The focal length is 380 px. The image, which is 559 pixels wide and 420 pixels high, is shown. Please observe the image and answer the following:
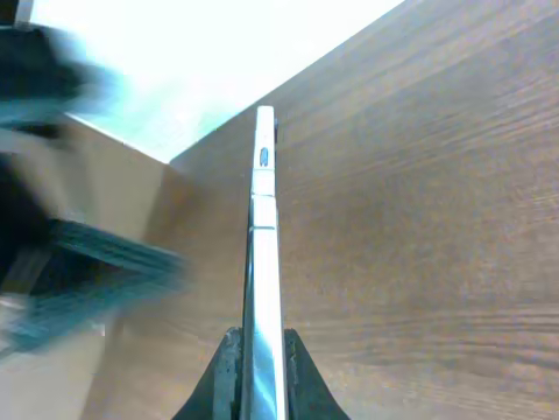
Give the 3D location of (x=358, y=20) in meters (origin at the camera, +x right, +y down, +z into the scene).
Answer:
(0.104, -0.252, 0.503)

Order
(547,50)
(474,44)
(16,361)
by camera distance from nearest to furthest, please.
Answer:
(547,50)
(474,44)
(16,361)

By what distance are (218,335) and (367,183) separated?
26.3 cm

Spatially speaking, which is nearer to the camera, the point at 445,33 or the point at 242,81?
the point at 445,33

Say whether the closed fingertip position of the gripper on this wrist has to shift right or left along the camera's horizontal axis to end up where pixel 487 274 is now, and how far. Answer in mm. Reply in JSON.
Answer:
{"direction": "right", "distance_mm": 146}

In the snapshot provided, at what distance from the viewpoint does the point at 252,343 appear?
0.08 m

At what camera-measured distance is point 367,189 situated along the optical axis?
386 mm

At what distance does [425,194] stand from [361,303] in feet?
0.36

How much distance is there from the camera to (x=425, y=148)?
1.149 ft

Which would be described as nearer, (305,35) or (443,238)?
(443,238)

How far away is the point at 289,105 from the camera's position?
58.9 cm

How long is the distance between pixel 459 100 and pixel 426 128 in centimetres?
3.6

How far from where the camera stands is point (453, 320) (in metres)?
0.27

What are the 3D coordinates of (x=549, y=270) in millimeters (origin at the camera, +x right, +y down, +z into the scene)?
(167, 37, 237)

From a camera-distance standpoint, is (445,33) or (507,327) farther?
(445,33)

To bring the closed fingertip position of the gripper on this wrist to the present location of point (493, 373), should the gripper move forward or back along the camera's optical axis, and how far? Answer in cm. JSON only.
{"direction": "forward", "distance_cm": 14.1}

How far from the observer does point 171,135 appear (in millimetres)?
833

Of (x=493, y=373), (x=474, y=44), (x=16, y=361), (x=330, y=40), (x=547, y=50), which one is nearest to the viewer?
(x=493, y=373)

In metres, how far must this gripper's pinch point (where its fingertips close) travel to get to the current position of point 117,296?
0.10

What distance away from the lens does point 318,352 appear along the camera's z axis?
34.5cm

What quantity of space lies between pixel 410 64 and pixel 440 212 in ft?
0.62

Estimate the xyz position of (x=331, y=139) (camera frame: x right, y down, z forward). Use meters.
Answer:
(0.064, -0.087, 0.470)

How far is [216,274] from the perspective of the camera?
1.786 ft

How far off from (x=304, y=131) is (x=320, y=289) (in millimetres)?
238

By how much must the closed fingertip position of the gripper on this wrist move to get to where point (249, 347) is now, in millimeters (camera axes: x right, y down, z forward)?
(-3, -6, -16)

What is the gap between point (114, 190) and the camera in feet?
2.83

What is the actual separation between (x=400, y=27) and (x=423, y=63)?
0.281ft
